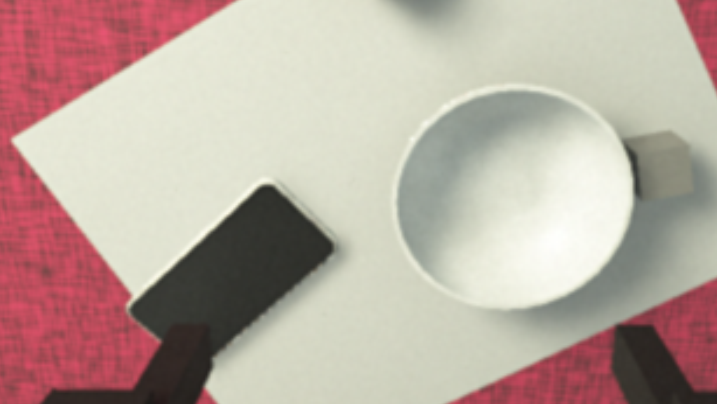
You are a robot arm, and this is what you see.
The phone at (237, 267) is how far from the bowl at (512, 197) (millimeters)? A rough figure will do. Say it as you would aloud.
=> one hundred ninety-nine millimetres
Check which of the phone at (237, 267) and the block at (659, 164) is farther from the camera.
=> the phone
Estimate the distance from the camera to the spot at pixel (412, 150). Measure in millimeters. A rough figure will do. Say it as you would aloud.
=> four hundred twenty-six millimetres
depth from camera for the spot at pixel (213, 73)
Measure in millimeters. A rough figure will do. Say it as you would aloud.
=> four hundred fifty-one millimetres
Camera-to-bowl at (512, 197) range (millimeters)? A rough figure will do. Say it as you would aloud.
=> four hundred sixty-six millimetres
How far is the spot at pixel (631, 15) from where the picture was taken (millimeters)? A rough figure will do. Say it as you would aloud.
=> four hundred nineteen millimetres
